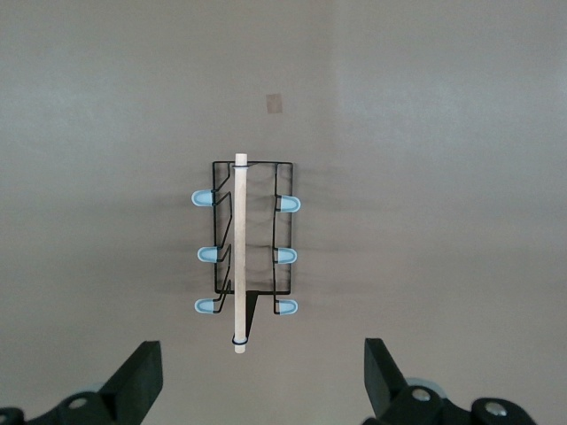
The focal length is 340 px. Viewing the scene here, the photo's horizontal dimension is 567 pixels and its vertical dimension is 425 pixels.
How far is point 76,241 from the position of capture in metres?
0.59

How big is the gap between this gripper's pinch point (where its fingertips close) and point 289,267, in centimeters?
43.3

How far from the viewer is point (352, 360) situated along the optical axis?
630 millimetres

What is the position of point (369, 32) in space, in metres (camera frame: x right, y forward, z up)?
(0.129, 0.526, 0.284)

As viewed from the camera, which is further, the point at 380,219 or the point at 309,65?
the point at 380,219

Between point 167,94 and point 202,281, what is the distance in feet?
1.04

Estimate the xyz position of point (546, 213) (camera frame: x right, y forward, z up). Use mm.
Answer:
(442, 578, 4)

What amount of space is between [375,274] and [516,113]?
0.35 meters

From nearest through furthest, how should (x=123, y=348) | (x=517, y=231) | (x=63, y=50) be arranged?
1. (x=63, y=50)
2. (x=517, y=231)
3. (x=123, y=348)

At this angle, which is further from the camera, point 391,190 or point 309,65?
point 391,190

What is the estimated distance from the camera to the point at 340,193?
573 mm

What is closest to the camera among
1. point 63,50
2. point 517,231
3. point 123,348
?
point 63,50

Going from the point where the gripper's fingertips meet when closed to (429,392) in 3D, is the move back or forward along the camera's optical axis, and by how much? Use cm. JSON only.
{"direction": "back", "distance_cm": 6.1}

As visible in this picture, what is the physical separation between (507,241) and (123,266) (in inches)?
26.24

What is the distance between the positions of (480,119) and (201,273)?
530mm

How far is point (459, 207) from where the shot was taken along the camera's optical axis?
22.71 inches

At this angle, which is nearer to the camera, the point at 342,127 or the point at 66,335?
the point at 342,127

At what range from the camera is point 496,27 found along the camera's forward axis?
1.723ft

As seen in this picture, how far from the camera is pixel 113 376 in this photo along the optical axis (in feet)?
0.39

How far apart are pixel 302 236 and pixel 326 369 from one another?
0.846 feet

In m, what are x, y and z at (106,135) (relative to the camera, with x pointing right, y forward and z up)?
(-0.292, 0.555, 0.132)

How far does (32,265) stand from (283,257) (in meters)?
0.47

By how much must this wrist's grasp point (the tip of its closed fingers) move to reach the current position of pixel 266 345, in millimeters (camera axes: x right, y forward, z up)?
(-26, 461, -174)

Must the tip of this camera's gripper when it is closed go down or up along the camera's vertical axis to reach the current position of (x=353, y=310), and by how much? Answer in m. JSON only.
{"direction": "down", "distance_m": 0.105}

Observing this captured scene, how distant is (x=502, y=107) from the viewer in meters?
0.55

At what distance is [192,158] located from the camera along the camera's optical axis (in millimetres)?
562

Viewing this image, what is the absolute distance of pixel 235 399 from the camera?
25.42 inches
